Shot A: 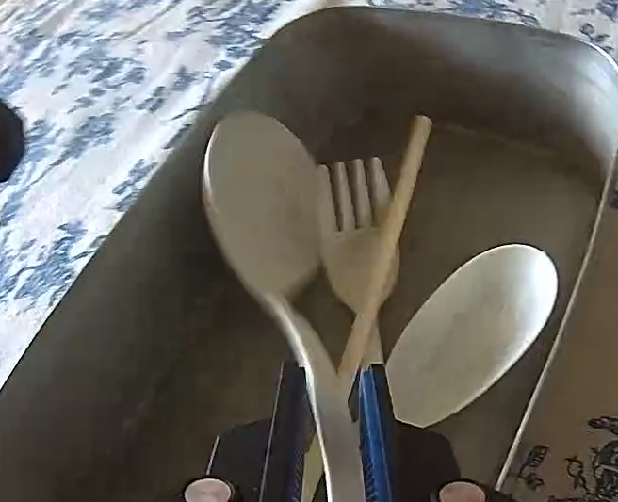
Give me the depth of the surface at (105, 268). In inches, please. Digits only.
6.3
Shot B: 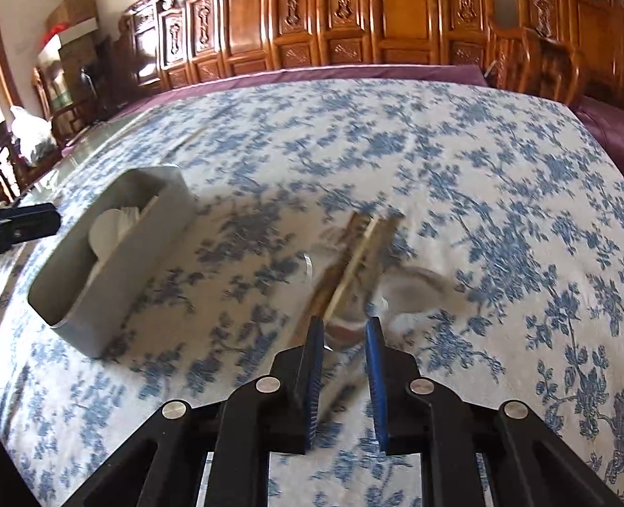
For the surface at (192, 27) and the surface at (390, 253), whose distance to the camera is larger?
surface at (192, 27)
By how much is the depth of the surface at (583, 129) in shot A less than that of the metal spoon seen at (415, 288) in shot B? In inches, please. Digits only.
1.6
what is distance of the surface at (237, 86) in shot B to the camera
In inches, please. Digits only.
42.5
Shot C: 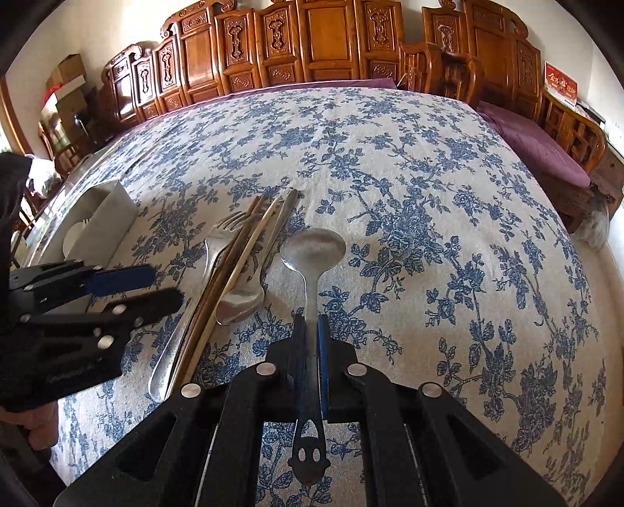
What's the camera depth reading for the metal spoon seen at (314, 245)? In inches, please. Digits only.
6.2
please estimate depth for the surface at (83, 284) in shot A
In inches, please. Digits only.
6.1
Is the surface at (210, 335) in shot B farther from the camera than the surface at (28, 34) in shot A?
no
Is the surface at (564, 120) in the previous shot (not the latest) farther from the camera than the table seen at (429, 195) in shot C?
yes
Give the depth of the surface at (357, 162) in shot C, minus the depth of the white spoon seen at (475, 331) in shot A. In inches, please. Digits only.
3.8
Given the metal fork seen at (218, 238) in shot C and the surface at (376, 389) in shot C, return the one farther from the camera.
metal fork seen at (218, 238) in shot C
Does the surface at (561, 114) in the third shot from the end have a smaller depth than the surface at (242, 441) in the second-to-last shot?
no
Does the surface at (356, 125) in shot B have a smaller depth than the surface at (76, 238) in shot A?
no
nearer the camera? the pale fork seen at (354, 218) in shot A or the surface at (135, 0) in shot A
pale fork seen at (354, 218) in shot A
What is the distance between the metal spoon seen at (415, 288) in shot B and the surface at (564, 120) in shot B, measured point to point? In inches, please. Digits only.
18.6
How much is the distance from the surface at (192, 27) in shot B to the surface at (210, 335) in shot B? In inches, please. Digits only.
64.3
